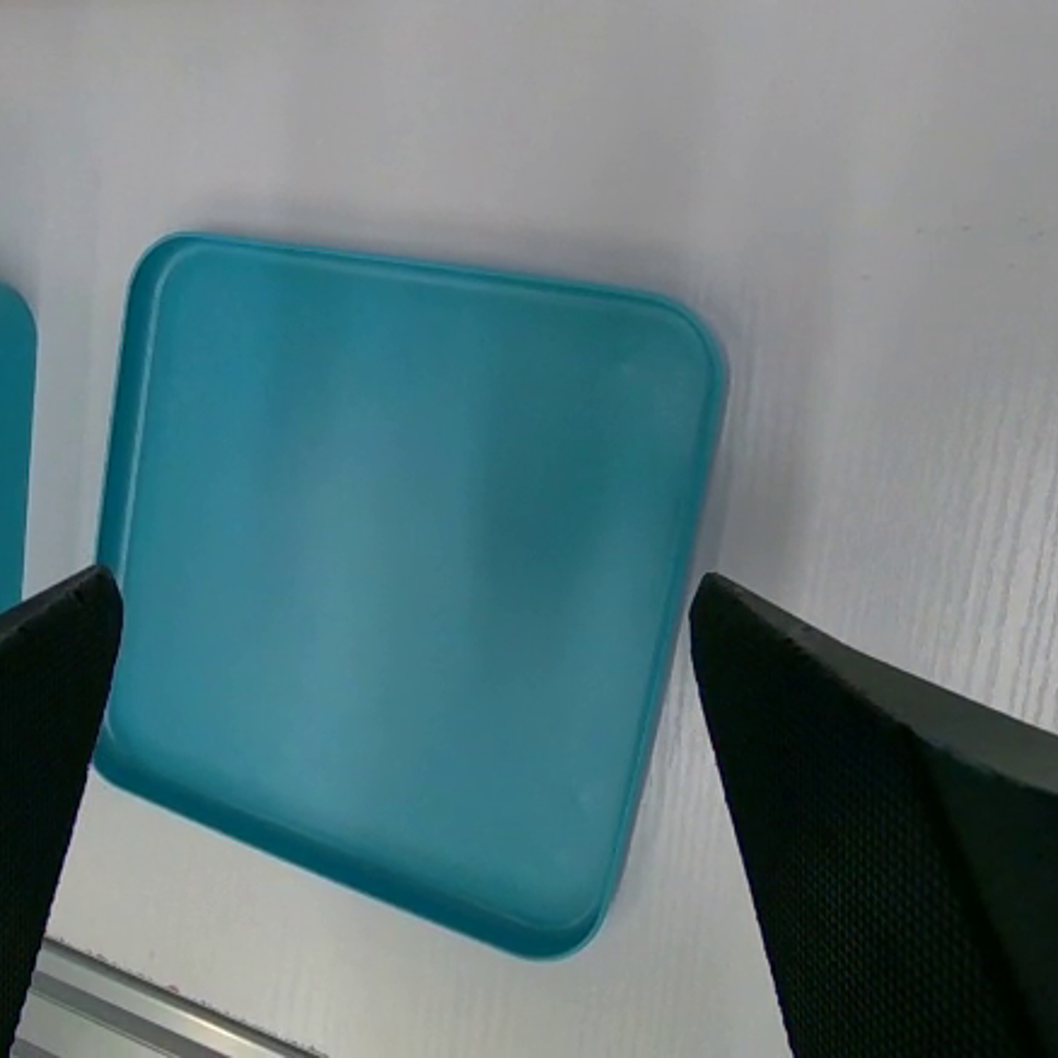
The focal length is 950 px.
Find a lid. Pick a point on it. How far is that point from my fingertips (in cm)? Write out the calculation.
Where the fingertips would meet: at (401, 592), depth ≈ 14.9 cm
Lid: at (407, 489), depth ≈ 27.8 cm
Ahead = object depth - fingertip depth = 27.8 - 14.9 = 12.9 cm
Right of the fingertips ≈ -0.1 cm
Down from the fingertips ≈ -1.5 cm
Distance = √(ahead² + right² + down²) = √(12.9² + (-0.1)² + (-1.5)²) = 13.0 cm
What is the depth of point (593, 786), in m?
0.261
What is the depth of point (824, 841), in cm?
10.1
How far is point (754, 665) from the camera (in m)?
0.121
